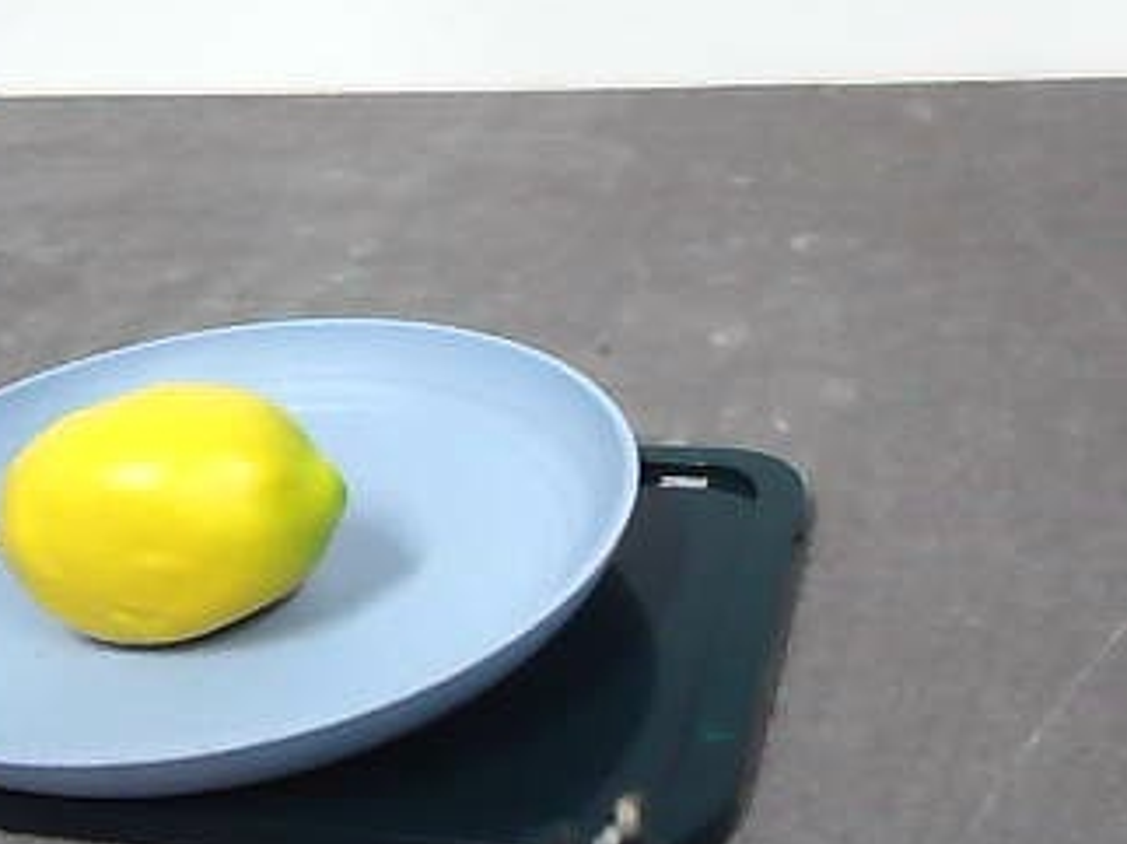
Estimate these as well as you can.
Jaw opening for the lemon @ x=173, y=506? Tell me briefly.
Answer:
The physical width of the lemon @ x=173, y=506 comes out to 2.8 in.
